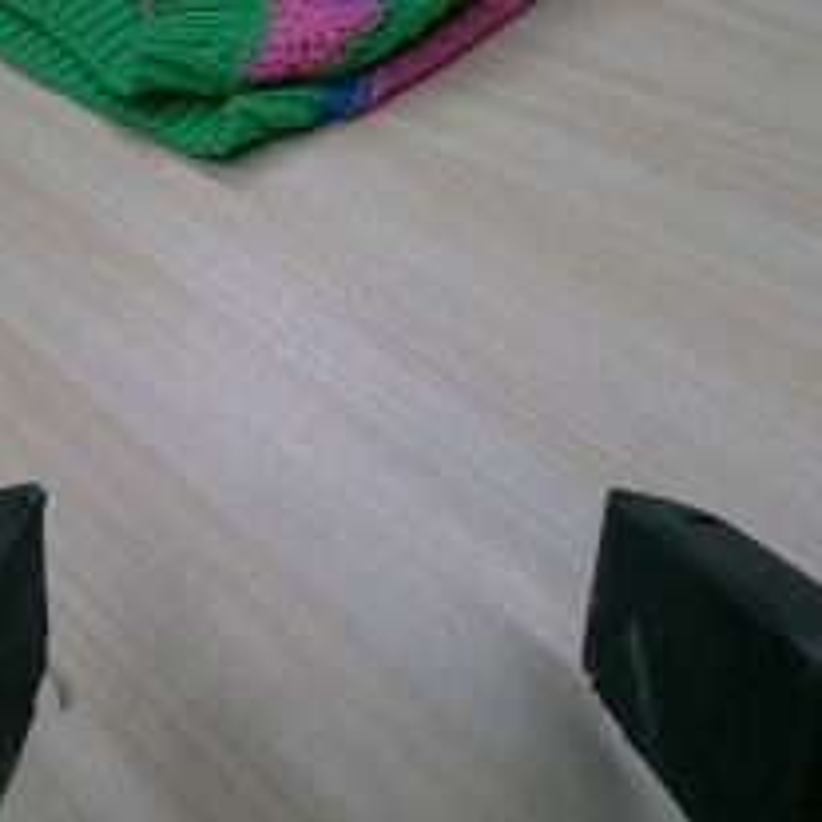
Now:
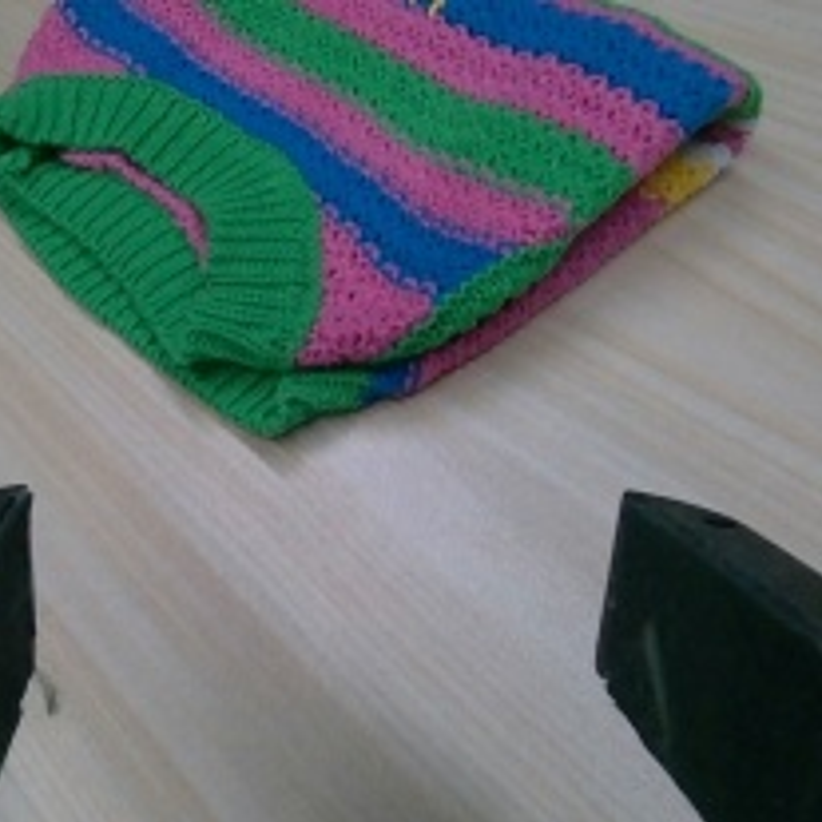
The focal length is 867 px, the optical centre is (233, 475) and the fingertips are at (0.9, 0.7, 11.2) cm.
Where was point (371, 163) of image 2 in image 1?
out of view
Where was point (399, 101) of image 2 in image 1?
out of view
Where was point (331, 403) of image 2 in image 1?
[282, 116]
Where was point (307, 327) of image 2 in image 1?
[256, 40]
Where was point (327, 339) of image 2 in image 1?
[276, 48]
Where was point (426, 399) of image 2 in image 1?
[377, 115]
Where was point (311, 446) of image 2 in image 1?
[264, 166]
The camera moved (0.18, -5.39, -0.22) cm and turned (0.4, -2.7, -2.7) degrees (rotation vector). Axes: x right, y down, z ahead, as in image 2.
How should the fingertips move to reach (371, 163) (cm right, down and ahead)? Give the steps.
In image 1: out of view, so can't triangulate
Estimated depth ≈ 18.9 cm
Right of the camera = (x − centre x) × depth / focal length = (371 − 233) × 18.9 / 867 = 3.0 cm
Down from the camera = (y − centre y) × depth / focal length = (163 − 475) × 18.9 / 867 = -6.8 cm
Offset = (right, down, depth) − fingertips = (3.0, -6.8, 18.9) − (0.9, 0.7, 11.2) = (2.1, -7.5, 7.7) cm
Between the fingers? no
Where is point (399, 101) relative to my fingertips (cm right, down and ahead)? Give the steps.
In image 1: out of view, so can't triangulate
Estimated depth ≈ 20.0 cm
Right of the camera = (x − centre x) × depth / focal length = (399 − 233) × 20.0 / 867 = 3.8 cm
Down from the camera = (y − centre y) × depth / focal length = (101 − 475) × 20.0 / 867 = -8.6 cm
Offset = (right, down, depth) − fingertips = (3.8, -8.6, 20.0) − (0.9, 0.7, 11.2) = (2.9, -9.3, 8.8) cm
Between the fingers? no
